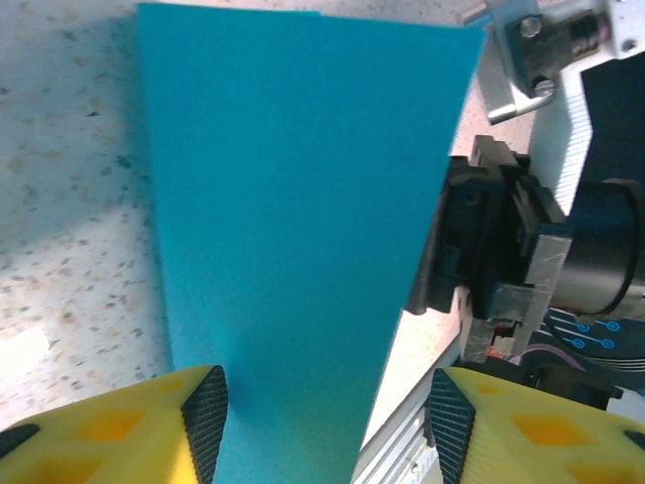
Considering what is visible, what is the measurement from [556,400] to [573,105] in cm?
10.4

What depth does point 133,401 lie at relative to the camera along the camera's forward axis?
71 mm

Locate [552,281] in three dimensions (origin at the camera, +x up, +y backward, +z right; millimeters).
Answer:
(-13, -128, 76)

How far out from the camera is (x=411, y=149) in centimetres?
6.2

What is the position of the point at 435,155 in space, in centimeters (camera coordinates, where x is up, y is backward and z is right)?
(1.3, -6.0, 1.7)

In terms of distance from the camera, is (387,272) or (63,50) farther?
(63,50)

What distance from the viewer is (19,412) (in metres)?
0.118

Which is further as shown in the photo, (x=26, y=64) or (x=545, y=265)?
(x=545, y=265)

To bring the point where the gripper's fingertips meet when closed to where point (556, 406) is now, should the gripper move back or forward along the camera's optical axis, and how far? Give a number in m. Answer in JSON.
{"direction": "back", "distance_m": 0.024}

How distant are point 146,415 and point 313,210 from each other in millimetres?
46

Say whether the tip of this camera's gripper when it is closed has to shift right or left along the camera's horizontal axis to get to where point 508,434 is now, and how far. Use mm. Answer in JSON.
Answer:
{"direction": "right", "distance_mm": 28}

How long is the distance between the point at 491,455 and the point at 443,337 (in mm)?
351

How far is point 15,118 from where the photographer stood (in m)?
0.101

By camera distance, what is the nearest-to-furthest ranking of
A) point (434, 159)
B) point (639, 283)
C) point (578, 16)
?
point (434, 159), point (578, 16), point (639, 283)

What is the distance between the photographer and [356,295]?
7.4 cm

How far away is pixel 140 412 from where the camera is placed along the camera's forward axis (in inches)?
2.67

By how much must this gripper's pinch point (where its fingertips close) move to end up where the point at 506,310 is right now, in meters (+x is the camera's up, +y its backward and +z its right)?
(0.010, -0.045, 0.064)

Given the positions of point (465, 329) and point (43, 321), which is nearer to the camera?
point (43, 321)

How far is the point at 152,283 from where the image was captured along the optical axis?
142mm

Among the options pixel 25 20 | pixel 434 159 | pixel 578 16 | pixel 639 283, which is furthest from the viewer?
pixel 639 283

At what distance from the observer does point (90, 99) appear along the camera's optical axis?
113 millimetres

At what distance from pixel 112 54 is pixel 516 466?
0.139m

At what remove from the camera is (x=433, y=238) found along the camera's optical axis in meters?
0.155

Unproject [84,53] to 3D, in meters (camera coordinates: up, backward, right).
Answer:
(0.053, -0.109, -0.067)

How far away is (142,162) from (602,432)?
136mm

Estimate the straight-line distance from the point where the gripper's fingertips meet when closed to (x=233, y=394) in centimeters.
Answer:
2.9

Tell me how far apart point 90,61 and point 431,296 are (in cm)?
14.9
